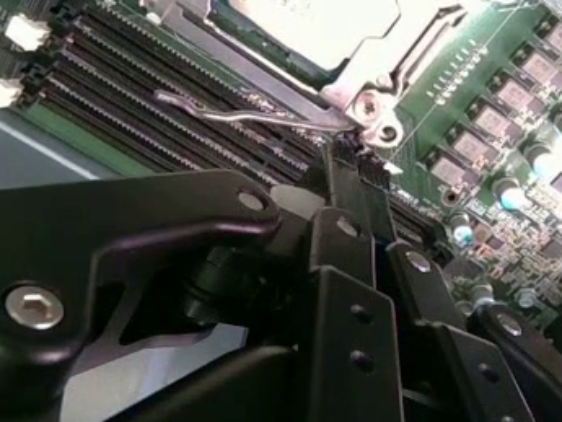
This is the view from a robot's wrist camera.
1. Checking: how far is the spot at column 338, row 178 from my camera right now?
The spot at column 338, row 178 sits 5.7 inches from the camera.
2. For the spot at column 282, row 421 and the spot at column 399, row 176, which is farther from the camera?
Between the spot at column 282, row 421 and the spot at column 399, row 176, the greater distance from the camera belongs to the spot at column 399, row 176.
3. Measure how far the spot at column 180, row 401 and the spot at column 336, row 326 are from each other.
The spot at column 180, row 401 and the spot at column 336, row 326 sit about 0.9 inches from each other.
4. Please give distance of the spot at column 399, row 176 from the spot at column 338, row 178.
A string stretched from the spot at column 399, row 176 to the spot at column 338, row 178 would measure 3.0 inches.
